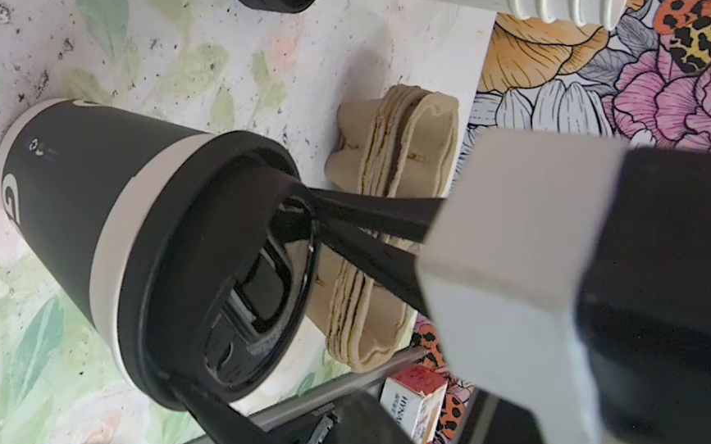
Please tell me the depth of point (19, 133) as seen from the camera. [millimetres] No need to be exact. Looks like 202 millimetres.
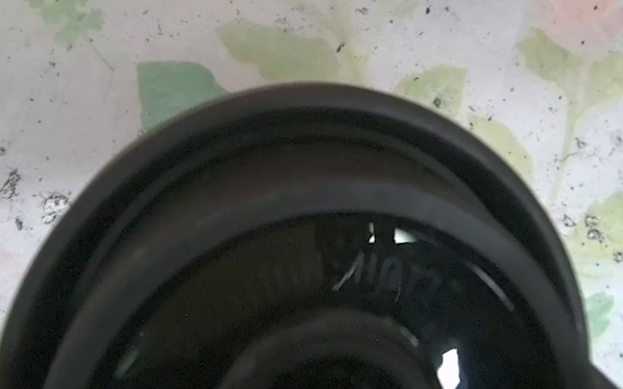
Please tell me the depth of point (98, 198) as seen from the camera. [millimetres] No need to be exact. Looks like 73 millimetres.
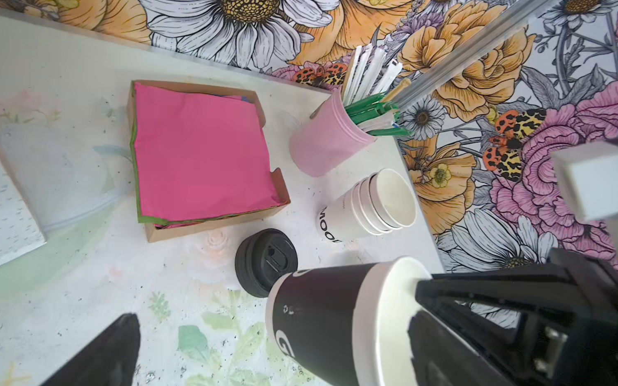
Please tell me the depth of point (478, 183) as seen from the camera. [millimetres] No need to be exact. Looks like 761 millimetres.
